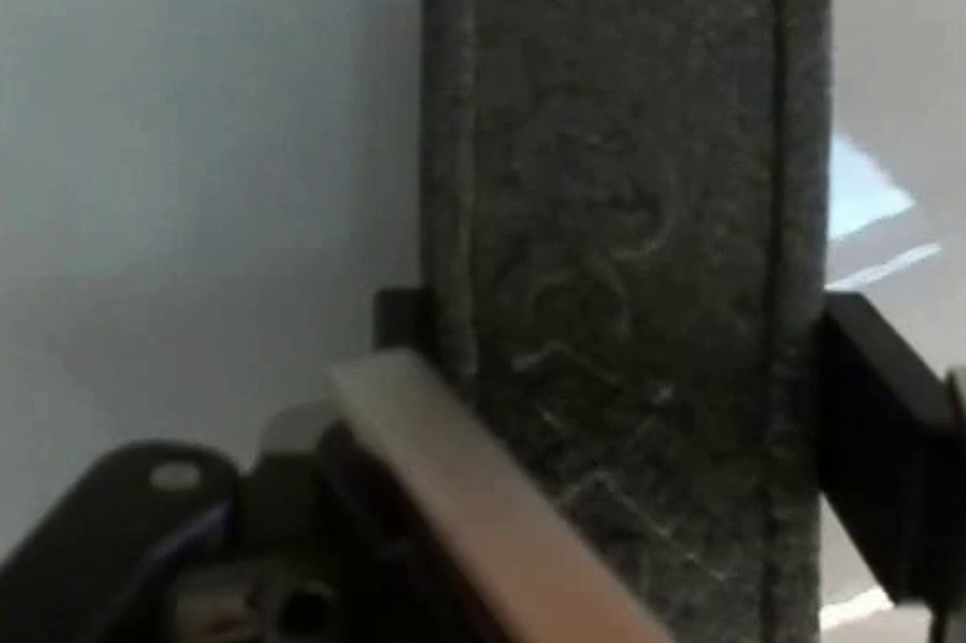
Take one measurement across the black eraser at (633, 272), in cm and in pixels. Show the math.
True span ≈ 4.8 cm
Edges: (420, 269), (822, 276)
Span in the image = √((822 − 420)² + (276 − 269)²) = 402 px
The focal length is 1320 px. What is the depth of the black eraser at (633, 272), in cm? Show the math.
Depth = focal length × true span ÷ span in the image = 1320 × 4.8 ÷ 402 = 15.8 cm
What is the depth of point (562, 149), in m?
0.157
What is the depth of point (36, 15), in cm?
20.7
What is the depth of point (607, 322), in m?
0.160
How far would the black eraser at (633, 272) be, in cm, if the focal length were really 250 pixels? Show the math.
Depth = focal length × true span ÷ span in the image = 250 × 4.8 ÷ 402 = 3.0 cm
